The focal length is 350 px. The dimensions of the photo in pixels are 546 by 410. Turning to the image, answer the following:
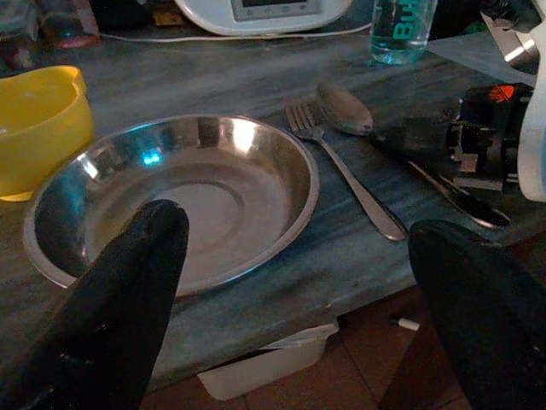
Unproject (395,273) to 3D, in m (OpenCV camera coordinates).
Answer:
(0.063, 0.037, 0.181)

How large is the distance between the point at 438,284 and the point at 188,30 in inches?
21.05

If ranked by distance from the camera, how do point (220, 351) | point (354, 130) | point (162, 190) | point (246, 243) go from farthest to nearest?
point (354, 130)
point (162, 190)
point (246, 243)
point (220, 351)

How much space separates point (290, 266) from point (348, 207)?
60 mm

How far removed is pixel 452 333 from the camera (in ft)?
0.26

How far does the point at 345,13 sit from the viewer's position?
489mm

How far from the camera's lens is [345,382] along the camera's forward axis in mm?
806

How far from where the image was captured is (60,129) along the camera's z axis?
210 millimetres

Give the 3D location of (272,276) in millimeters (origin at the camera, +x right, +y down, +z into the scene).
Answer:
(-2, 38, 181)

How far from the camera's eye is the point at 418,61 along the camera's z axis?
0.41m

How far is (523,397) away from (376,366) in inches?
34.35

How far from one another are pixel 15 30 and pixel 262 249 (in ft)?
1.30

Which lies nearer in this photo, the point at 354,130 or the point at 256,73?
the point at 354,130

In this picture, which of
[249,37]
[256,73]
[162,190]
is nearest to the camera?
[162,190]

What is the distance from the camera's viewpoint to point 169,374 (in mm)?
148

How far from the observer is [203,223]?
0.697 ft

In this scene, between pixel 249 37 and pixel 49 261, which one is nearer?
pixel 49 261

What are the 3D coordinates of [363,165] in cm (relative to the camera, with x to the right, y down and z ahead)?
(6.4, -2.8, 25.3)

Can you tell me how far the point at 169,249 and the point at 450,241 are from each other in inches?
2.66

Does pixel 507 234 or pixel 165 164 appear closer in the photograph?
pixel 507 234

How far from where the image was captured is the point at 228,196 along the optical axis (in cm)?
22.8

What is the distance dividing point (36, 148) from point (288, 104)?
0.21 m

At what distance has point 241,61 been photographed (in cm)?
42.6
